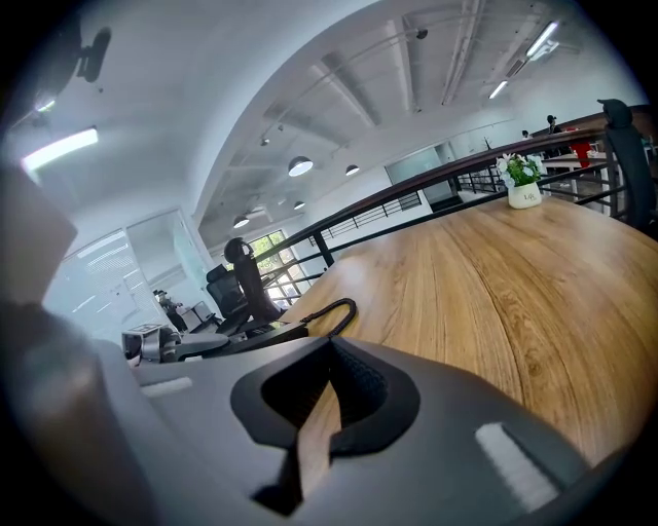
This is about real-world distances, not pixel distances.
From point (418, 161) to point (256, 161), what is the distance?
18.669 ft

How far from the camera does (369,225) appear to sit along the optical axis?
20.361 feet

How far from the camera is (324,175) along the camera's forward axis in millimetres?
5831

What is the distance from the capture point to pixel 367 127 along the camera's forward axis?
429.0cm

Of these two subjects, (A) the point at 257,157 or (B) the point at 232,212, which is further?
(B) the point at 232,212

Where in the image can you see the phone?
[254, 333]

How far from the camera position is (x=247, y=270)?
1.031 m

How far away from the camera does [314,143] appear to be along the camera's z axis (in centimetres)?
405.2

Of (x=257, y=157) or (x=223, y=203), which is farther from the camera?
(x=223, y=203)

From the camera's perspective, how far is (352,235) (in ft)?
21.543

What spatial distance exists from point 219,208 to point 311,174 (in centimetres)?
359.1

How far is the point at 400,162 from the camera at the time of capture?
5.237 meters

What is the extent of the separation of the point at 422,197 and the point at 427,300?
5.636 meters

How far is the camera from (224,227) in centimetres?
445.7

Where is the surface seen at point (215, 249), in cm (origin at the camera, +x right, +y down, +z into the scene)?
(-360.1, -34.5, 413.4)

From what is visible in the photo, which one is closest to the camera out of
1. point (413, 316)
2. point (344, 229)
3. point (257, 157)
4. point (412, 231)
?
point (413, 316)

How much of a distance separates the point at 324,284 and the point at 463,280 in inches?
17.80

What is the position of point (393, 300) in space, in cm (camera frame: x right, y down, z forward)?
(13.2, 8.7, 31.9)
